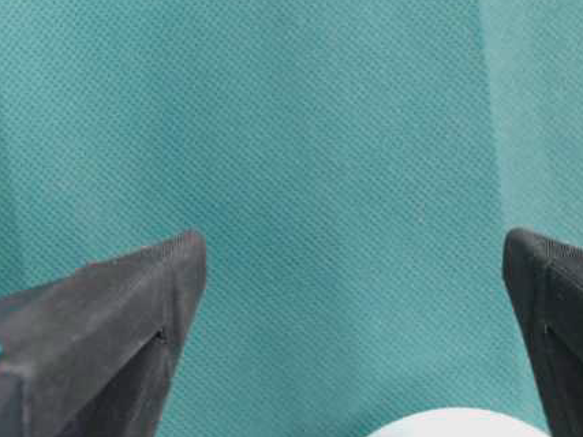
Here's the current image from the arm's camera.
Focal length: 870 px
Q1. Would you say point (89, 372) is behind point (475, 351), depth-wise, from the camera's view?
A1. No.

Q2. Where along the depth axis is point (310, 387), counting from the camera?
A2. Approximately 208 millimetres.

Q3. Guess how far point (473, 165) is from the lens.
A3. Approximately 206 millimetres.

